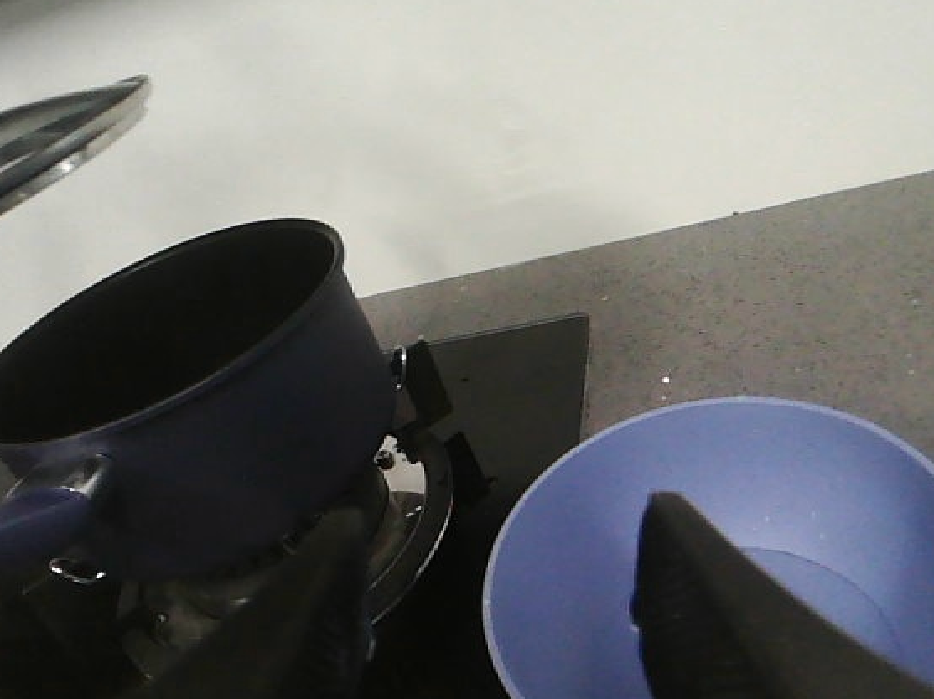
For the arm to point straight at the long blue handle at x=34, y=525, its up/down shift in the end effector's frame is 3.4 inches down.
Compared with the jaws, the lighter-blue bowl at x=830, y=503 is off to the right.
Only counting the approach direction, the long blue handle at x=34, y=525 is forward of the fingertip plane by 5.6 inches.
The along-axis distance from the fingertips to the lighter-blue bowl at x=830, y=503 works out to 6.4 inches.
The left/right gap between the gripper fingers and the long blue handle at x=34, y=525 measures 6.2 inches left.
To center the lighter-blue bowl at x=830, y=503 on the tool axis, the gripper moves 4.8 inches right and 3.6 inches down.
